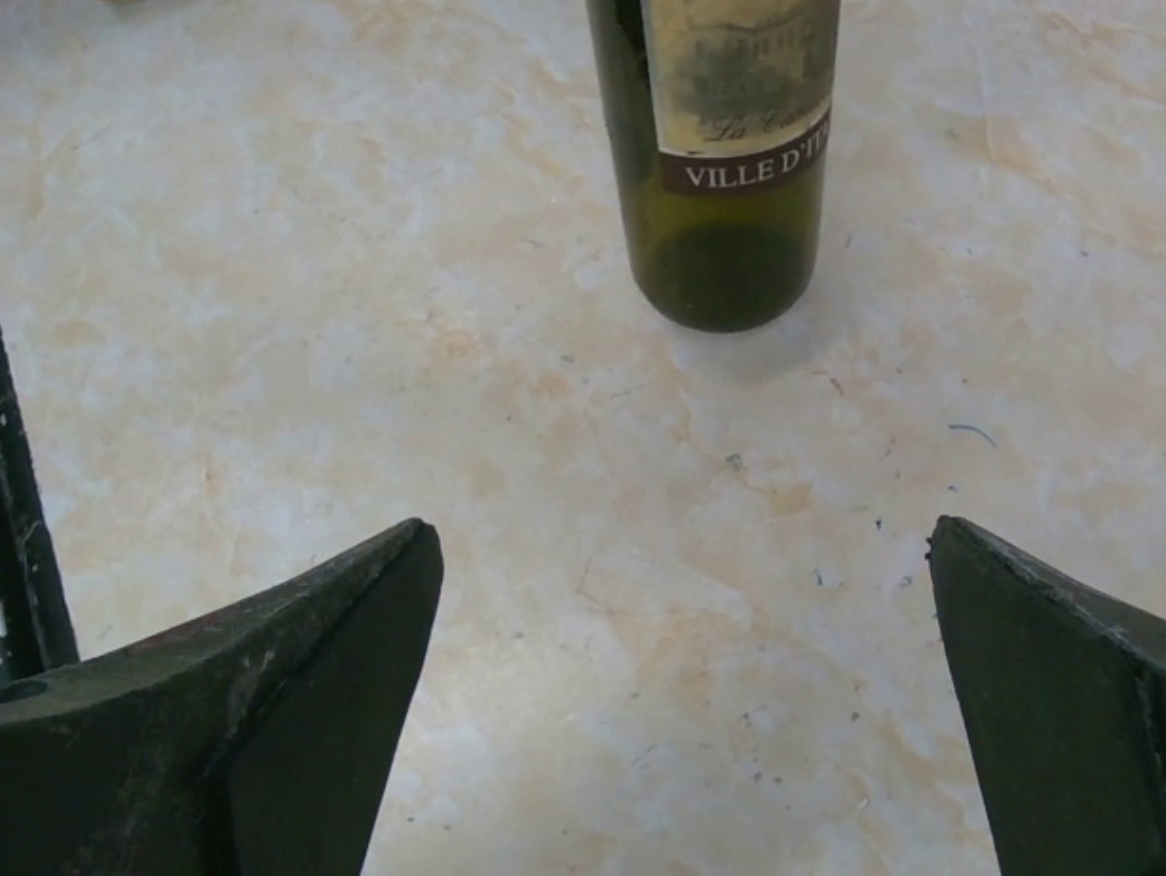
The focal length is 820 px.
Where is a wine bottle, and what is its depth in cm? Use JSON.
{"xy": [714, 31], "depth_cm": 21.0}
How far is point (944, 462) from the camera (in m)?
0.346
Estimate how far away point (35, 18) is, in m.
0.419
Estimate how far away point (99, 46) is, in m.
0.414
